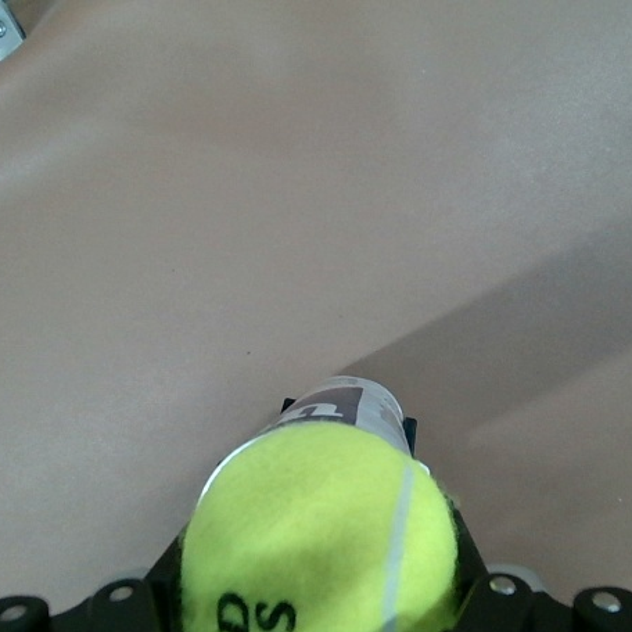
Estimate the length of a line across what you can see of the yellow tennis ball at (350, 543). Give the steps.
Physical span ≈ 6.0 cm
Edge pixels: (183, 543), (455, 543)
Span in pixels = 455 − 183 = 272 px
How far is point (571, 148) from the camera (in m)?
0.348
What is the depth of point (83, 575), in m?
0.404
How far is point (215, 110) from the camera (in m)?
0.364
